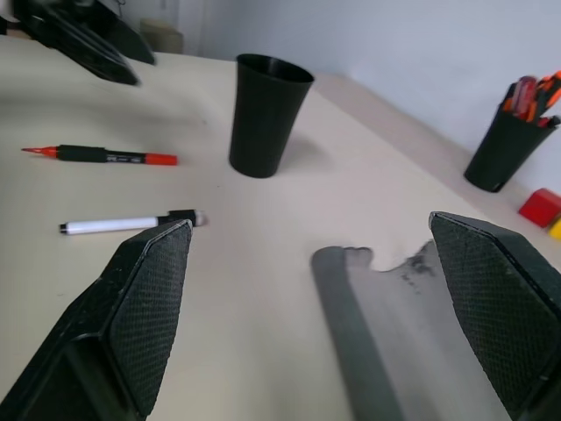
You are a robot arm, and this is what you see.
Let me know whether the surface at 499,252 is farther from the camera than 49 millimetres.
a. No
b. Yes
b
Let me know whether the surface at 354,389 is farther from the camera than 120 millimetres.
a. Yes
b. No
a
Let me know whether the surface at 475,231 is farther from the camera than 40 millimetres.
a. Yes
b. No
a
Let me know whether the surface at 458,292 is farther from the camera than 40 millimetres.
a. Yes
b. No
a
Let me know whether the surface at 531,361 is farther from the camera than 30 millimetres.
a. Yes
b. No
a
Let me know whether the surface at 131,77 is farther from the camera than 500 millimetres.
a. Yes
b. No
b
